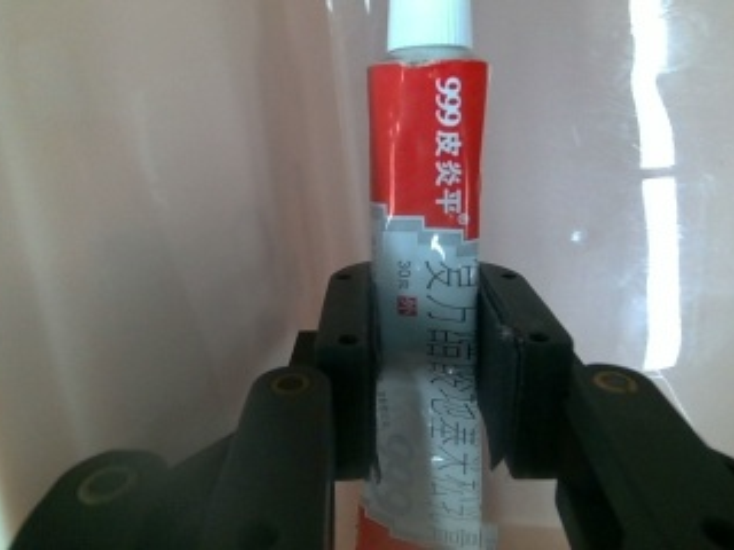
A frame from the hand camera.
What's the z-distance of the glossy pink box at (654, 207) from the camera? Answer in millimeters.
145 mm.
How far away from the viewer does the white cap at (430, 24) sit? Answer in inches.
3.4 in.
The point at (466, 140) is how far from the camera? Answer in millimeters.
88 mm.
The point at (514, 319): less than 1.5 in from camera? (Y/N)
N.
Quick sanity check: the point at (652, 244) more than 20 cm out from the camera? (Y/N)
N.
